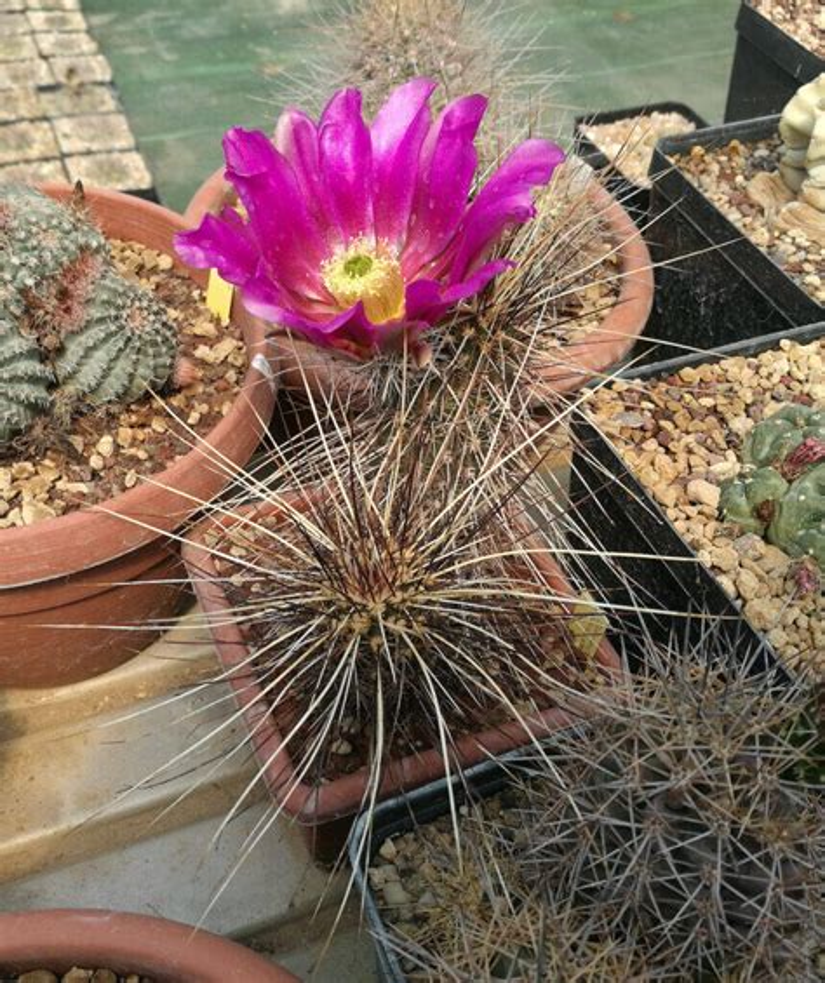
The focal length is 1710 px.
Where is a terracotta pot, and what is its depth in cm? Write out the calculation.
Pixel: (554, 380)
Edge pixels: (185, 220), (648, 314)
Size in the image = sqrt((648 - 185)**2 + (314 - 220)**2) = 472 px
Physical size ~ 12.3 cm
Distance from the camera = focal length * physical size / size in the image = 1710 * 12.3 / 472 = 44.6 cm
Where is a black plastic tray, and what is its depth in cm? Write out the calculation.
Pixel: (404, 823)
Edge pixels: (378, 976), (516, 752)
Size in the image = sqrt((516 - 378)**2 + (976 - 752)**2) = 263 px
Physical size ~ 5.5 cm
Distance from the camera = focal length * physical size / size in the image = 1710 * 5.5 / 263 = 35.8 cm
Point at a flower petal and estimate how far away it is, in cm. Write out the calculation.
Pixel: (442, 181)
Edge pixels: (413, 277), (469, 96)
Size in the image = sqrt((469 - 413)**2 + (277 - 96)**2) = 189 px
Physical size ~ 4.1 cm
Distance from the camera = focal length * physical size / size in the image = 1710 * 4.1 / 189 = 37.1 cm
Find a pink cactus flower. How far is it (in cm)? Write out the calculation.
Pixel: (368, 218)
Edge pixels: (190, 263), (563, 159)
Size in the image = sqrt((563 - 190)**2 + (263 - 159)**2) = 387 px
Physical size ~ 8.4 cm
Distance from the camera = focal length * physical size / size in the image = 1710 * 8.4 / 387 = 37.1 cm
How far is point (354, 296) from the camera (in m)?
0.37
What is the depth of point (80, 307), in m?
0.41
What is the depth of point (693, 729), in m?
0.30
